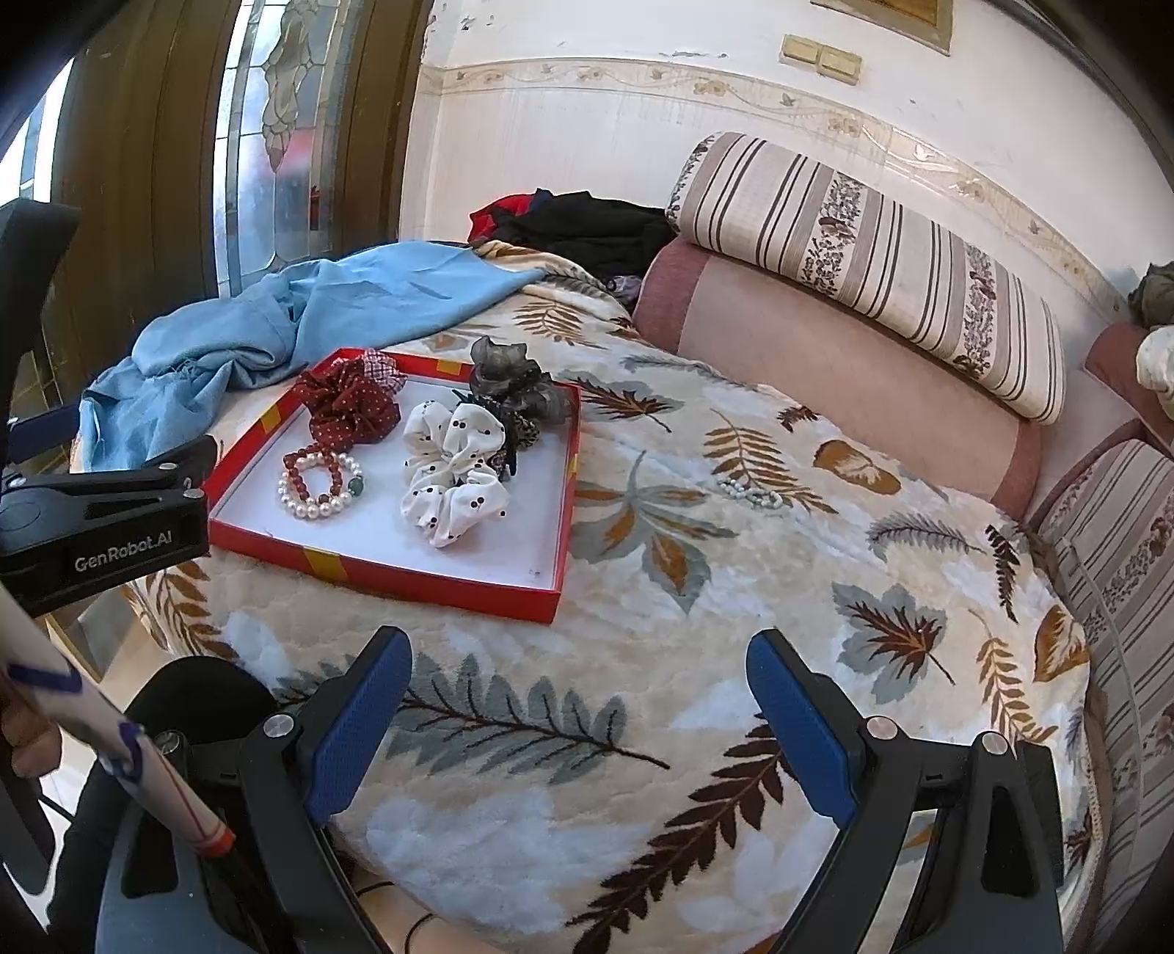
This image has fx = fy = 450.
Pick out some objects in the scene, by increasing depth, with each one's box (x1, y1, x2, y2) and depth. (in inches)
1. white scrunchie: [401, 401, 509, 548], 10.7 in
2. beaded bracelet: [277, 443, 365, 520], 10.9 in
3. red shallow box: [203, 352, 580, 623], 11.2 in
4. dark red scrunchie: [293, 355, 403, 452], 12.4 in
5. black clothing: [491, 192, 675, 281], 30.6 in
6. red clothing: [467, 194, 533, 243], 36.5 in

